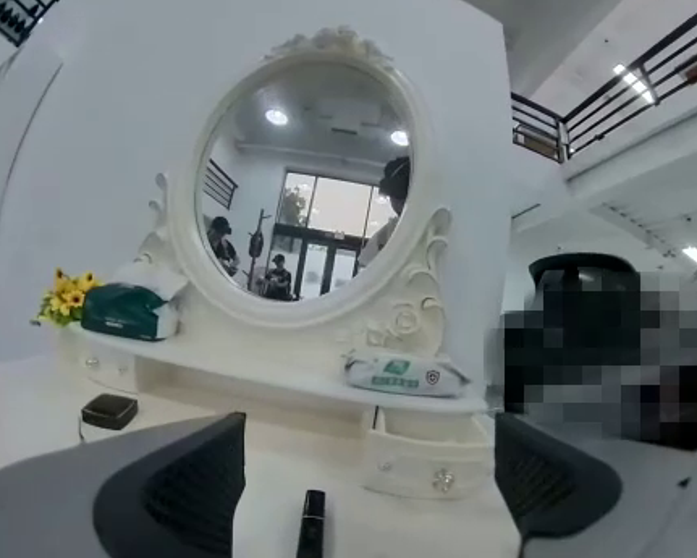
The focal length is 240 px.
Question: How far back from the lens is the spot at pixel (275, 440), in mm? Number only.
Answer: 299

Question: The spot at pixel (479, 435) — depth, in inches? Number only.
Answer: 10.2

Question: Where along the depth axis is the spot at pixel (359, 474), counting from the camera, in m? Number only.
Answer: 0.245

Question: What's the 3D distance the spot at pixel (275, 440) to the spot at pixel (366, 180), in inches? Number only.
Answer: 19.7

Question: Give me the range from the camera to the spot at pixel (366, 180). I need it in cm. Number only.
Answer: 49.9

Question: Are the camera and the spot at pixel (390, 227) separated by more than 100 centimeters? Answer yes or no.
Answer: no

